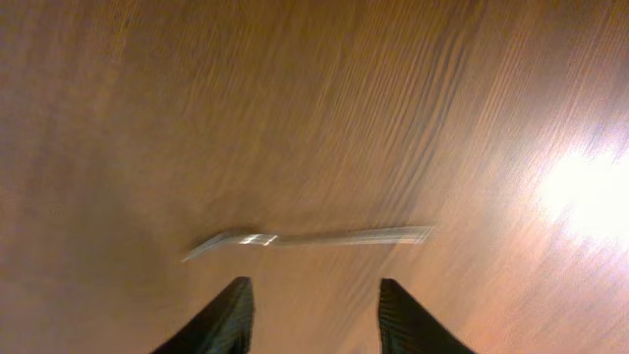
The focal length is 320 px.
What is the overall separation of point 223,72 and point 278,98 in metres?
0.05

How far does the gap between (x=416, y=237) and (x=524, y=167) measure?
0.10 metres

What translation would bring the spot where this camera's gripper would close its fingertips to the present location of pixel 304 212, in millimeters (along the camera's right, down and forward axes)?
(-6, -5, 163)

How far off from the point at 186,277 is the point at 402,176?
0.653 ft

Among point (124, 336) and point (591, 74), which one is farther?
point (124, 336)

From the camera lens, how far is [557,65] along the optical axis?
23.5 cm

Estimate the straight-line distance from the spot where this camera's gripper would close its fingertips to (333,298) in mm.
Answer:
172

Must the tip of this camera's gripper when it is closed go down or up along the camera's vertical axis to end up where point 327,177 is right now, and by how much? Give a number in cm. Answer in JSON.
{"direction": "up", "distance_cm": 3.3}

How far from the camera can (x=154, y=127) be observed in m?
0.28

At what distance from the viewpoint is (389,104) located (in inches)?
9.87

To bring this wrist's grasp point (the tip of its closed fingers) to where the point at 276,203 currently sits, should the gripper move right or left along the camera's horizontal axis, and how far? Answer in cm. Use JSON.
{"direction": "left", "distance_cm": 2.8}

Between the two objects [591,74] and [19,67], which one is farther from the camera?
[19,67]

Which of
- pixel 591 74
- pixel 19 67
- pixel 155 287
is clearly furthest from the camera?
pixel 19 67

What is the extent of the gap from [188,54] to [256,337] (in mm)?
247

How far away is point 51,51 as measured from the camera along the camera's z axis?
293mm

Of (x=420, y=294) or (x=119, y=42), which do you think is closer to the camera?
(x=420, y=294)

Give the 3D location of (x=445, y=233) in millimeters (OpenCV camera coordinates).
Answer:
(103, 44, 243)

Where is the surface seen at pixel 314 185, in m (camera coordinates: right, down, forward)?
(0.002, 0.008, 0.258)

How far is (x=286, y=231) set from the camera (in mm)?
260

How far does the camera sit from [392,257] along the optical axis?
248 mm

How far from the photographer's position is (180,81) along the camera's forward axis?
0.28 metres

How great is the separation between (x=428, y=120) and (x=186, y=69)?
207 mm

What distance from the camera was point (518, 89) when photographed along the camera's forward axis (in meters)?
0.24

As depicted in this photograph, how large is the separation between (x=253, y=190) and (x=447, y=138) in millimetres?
160

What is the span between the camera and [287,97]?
0.860ft

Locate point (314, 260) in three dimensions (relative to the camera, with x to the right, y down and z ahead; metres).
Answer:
(0.003, 0.068, 0.256)

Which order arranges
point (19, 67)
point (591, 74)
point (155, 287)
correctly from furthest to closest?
point (19, 67), point (155, 287), point (591, 74)
